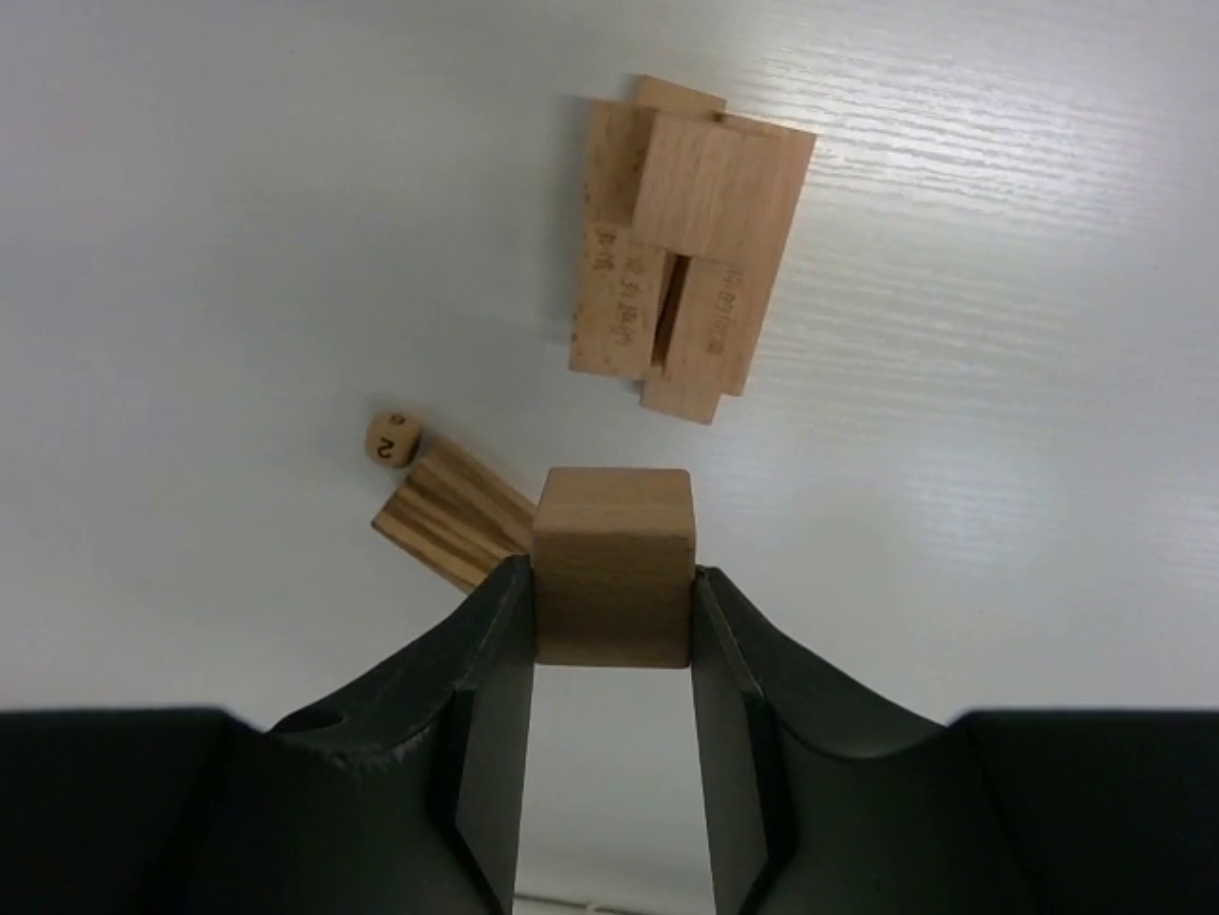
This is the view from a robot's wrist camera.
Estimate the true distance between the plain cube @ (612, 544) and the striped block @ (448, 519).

approximately 0.132 metres

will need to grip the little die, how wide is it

approximately 0.018 metres

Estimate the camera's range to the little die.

approximately 0.255 metres

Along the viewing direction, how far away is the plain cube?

approximately 0.131 metres

